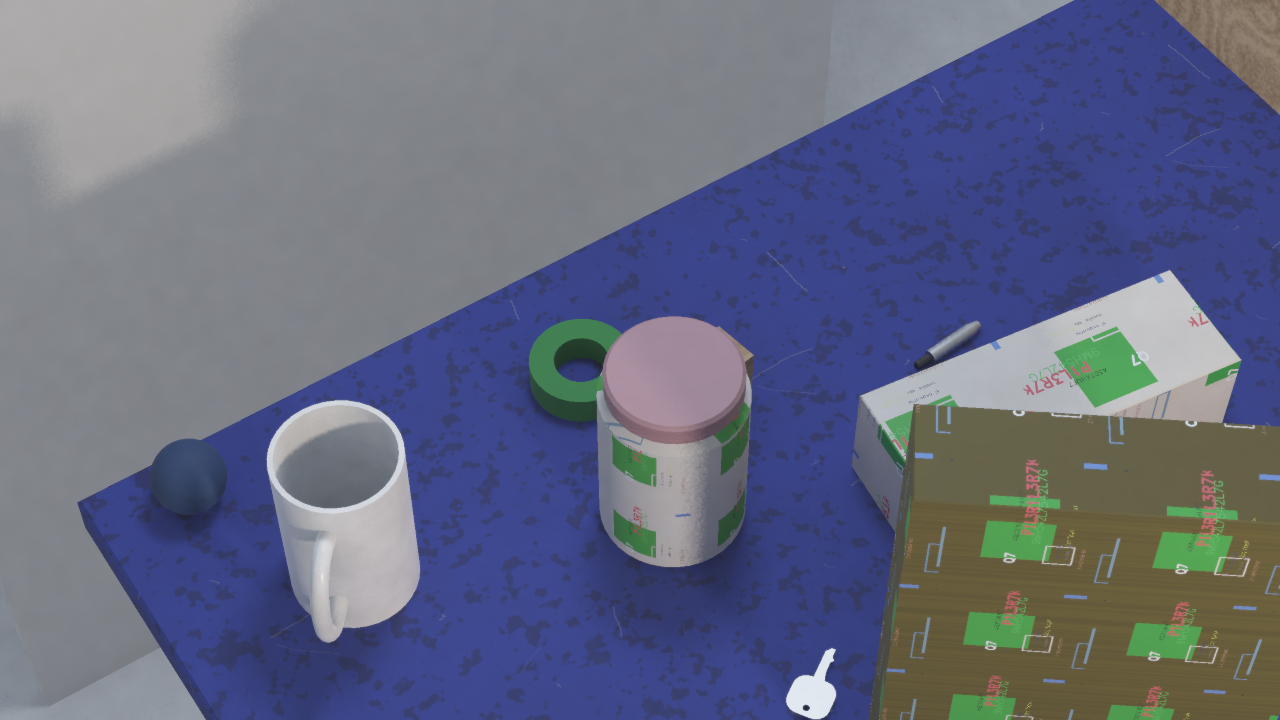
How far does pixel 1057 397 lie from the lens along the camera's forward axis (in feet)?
4.570

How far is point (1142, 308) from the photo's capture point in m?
1.431

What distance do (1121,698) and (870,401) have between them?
0.837 ft

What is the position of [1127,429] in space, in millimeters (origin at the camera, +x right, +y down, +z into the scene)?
(213, 30, 1107)

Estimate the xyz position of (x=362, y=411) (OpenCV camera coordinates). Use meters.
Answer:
(-0.147, 0.027, 1.337)

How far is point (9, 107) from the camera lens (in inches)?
65.28

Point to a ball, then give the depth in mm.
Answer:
[188, 476], 1399 mm

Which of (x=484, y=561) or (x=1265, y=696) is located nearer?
(x=1265, y=696)

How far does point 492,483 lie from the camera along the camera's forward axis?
1443 mm

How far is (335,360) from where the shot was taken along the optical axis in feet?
6.749

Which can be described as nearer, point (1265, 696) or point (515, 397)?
point (1265, 696)

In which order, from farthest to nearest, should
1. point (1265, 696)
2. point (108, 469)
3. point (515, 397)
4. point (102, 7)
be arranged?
point (108, 469) → point (102, 7) → point (515, 397) → point (1265, 696)

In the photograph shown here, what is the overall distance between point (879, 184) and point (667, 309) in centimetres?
16.6

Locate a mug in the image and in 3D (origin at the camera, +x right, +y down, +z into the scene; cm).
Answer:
[353, 542], at (-14.9, 9.5, 131.9)

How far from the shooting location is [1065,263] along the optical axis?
5.051 ft

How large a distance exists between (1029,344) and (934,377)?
59 millimetres

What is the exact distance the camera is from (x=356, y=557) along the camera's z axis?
133.1 cm

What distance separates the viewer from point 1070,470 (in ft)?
3.588

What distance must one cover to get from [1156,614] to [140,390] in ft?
3.322
